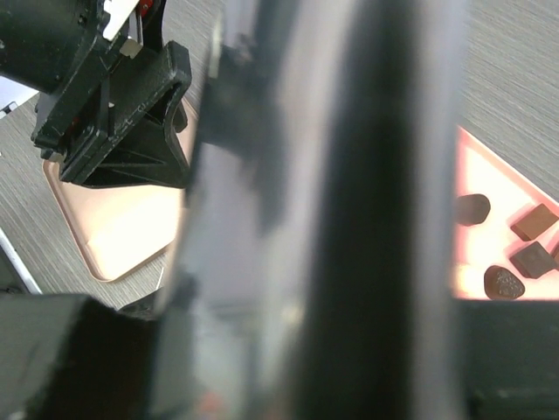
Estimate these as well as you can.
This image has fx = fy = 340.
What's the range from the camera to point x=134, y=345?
Looks like 4.7 centimeters.
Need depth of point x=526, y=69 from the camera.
39.5 centimeters from the camera.
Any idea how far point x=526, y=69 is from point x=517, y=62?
Looks like 1.3 centimeters.
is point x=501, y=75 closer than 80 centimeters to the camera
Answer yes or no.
Yes.
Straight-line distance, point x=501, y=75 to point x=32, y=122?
My estimate is 57.8 centimeters.
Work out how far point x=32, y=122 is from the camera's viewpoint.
43.2 centimeters or so.
